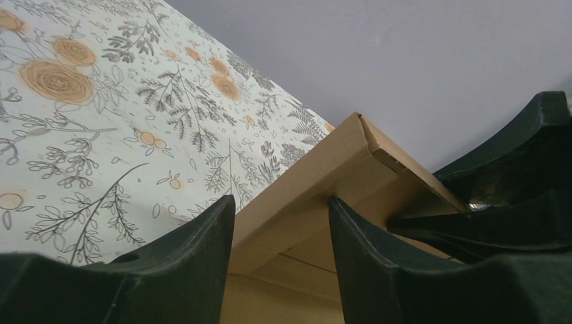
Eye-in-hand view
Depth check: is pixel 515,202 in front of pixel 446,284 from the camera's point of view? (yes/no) no
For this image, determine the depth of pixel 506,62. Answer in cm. 58.3 cm
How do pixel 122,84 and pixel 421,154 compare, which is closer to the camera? pixel 122,84
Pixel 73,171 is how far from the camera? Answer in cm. 16.6 cm
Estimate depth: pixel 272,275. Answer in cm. 21.1 cm
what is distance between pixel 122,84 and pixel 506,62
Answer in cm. 69.3 cm
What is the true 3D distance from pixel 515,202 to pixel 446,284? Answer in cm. 19.0 cm
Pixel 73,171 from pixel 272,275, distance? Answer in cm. 14.4 cm
